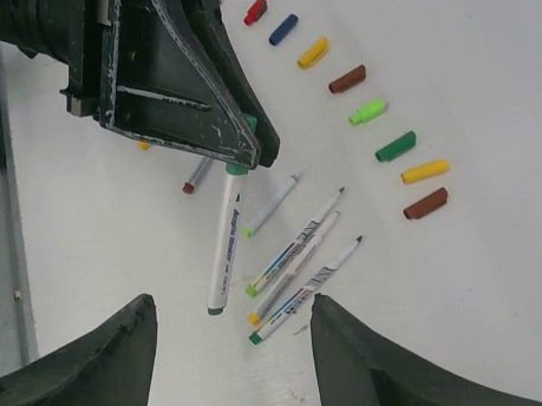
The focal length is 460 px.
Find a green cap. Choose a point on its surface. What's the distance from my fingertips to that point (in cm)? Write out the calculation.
Where the fingertips would meet: at (234, 305), depth ≈ 14.9 cm
Green cap: at (374, 109), depth ≈ 45.2 cm
Ahead = object depth − fingertip depth = 45.2 − 14.9 = 30.3 cm
Right of the fingertips ≈ 13.5 cm
Down from the fingertips ≈ -15.8 cm
Total distance = √(ahead² + right² + down²) = √(30.3² + 13.5² + (-15.8)²) = 36.7 cm
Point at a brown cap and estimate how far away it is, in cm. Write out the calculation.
Pixel: (432, 201)
Edges: (406, 217), (446, 193)
Size in the image = √((446 − 406)² + (217 − 193)²) = 47 px
Physical size ≈ 4.2 cm
Depth = focal length × physical size ÷ size in the image = 460 × 4.2 ÷ 47 = 41.1 cm
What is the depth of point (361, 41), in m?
0.498
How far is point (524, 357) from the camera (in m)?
0.358
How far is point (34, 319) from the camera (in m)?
0.429
